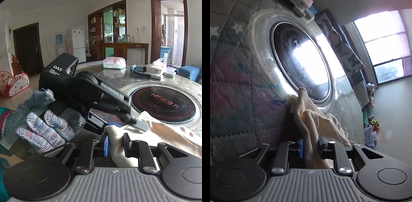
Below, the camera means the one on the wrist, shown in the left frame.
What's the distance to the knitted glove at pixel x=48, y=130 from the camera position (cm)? I'd estimate 13.5 centimetres.
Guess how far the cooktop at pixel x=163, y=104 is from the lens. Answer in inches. It's about 13.5 inches away.
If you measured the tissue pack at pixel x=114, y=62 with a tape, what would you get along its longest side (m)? Somewhere around 0.140 metres.
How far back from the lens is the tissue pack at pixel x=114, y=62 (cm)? The depth is 65.0 centimetres.
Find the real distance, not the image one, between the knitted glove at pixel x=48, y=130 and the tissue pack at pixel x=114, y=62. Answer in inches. ~23.7 inches
